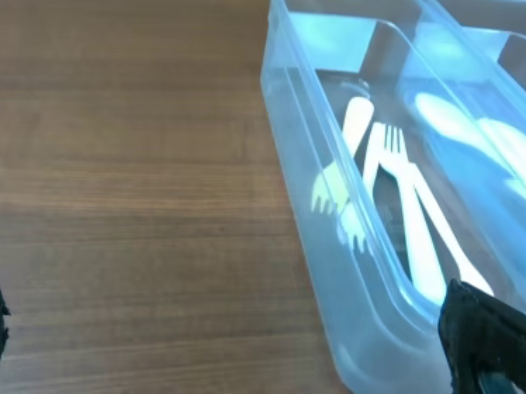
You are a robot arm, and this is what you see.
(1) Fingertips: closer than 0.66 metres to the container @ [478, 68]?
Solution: Yes
